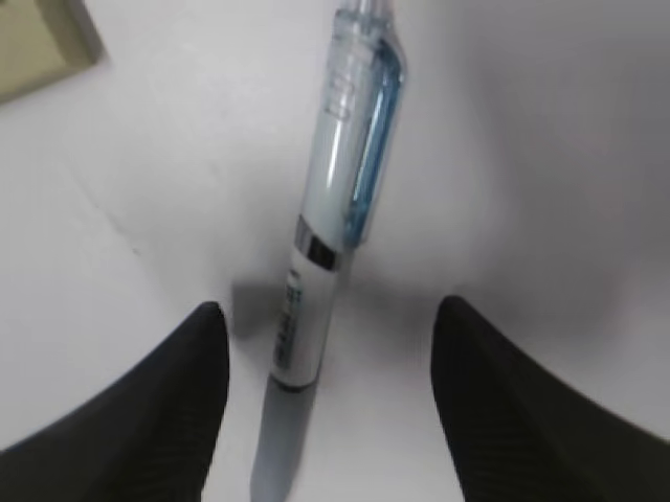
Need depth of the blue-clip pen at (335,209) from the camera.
I'd estimate 10.8 centimeters.
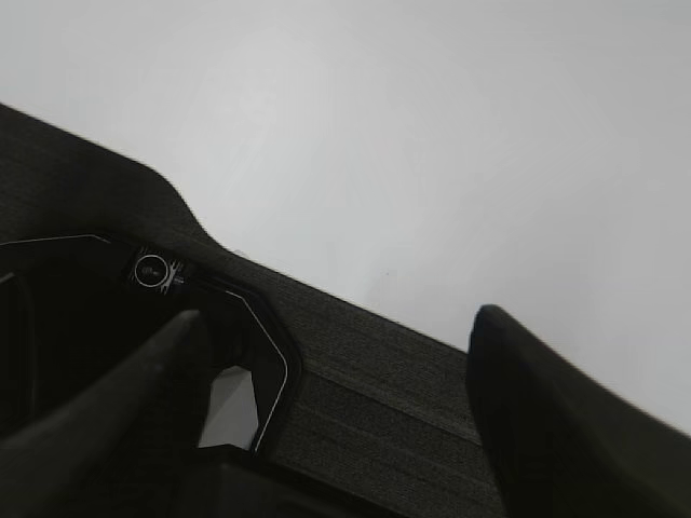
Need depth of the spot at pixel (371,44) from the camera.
I'd estimate 27.6 centimeters.
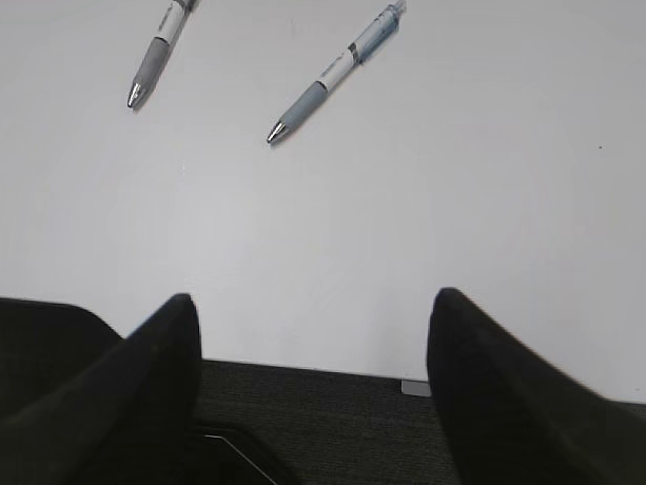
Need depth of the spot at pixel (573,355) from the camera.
I'd estimate 29.9 centimeters.
